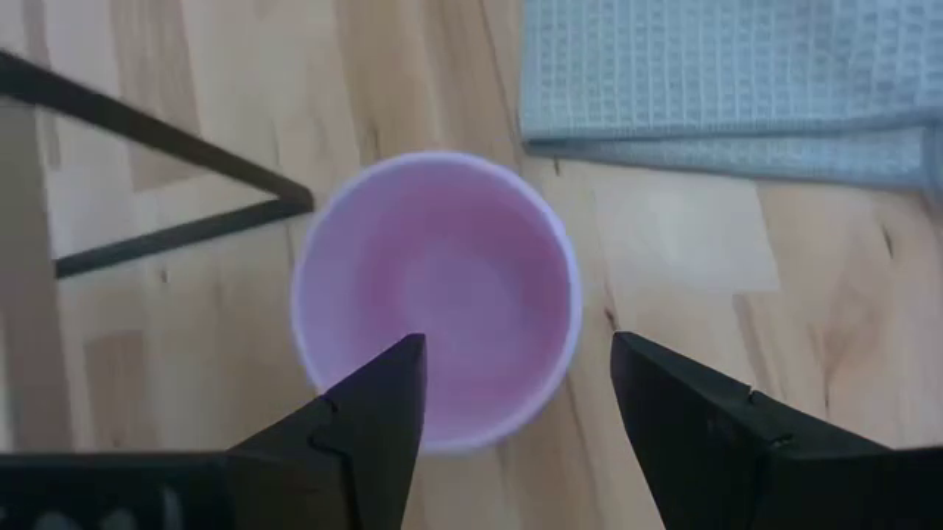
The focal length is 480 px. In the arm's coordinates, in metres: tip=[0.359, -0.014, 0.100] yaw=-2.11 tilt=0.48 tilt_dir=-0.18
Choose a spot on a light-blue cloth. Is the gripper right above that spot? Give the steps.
Light-blue cloth: pixel (738, 87)
Spot straight below the gripper: (540, 330)
Gap right in the picture: about 0.087 m
Gap up in the picture: about 0.107 m
Picture right, in the arm's axes = (cos(yaw), sin(yaw)) = (cos(-2.11), sin(-2.11)) = (-0.513, -0.858)
Picture up, in the arm's axes = (-sin(yaw), cos(yaw)) = (0.858, -0.513)
Move = gap right * picture right + gap up * picture up = 0.087 * (-0.513, -0.858) + 0.107 * (0.858, -0.513) = (0.047, -0.130) m
New position = tip + move = (0.359, -0.014) + (0.047, -0.130) = (0.406, -0.144) m
Distance to move = sqrt(0.047^2 + (-0.130)^2) = 0.138 m
Lined up (within 0.02 m)? 0.138 >= 0.02, so no
